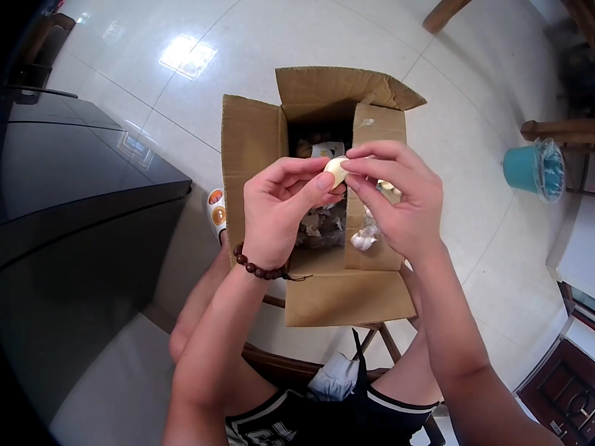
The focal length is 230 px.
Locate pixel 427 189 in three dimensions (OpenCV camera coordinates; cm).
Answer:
(11.4, -2.9, 17.6)

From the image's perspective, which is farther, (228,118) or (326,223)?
(326,223)

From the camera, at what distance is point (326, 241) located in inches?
24.97

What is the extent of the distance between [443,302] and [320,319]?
23.8cm

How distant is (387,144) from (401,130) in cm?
29.5

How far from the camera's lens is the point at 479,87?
2.105 ft

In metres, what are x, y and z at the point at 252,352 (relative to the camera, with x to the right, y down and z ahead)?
(-0.109, 0.288, 0.447)

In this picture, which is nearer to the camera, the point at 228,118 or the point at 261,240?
the point at 261,240

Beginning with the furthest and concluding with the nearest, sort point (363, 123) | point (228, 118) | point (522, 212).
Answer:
point (522, 212) > point (363, 123) > point (228, 118)

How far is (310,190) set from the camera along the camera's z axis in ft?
0.710

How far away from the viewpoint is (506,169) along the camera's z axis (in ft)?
2.297

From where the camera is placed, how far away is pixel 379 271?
0.512m

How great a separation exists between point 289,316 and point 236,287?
8.20 inches

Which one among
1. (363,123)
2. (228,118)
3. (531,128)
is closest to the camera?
(228,118)

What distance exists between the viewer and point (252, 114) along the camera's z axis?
380 millimetres

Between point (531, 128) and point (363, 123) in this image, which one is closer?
point (363, 123)

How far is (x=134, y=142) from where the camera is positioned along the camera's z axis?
0.769 m

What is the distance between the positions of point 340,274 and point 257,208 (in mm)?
336

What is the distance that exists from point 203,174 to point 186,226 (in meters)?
0.208

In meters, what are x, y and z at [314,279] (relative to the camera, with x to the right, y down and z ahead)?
(0.036, 0.124, 0.488)

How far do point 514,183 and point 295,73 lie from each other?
3.516 feet

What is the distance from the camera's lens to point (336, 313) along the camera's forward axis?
0.409m

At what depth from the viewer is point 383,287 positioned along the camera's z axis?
461 mm
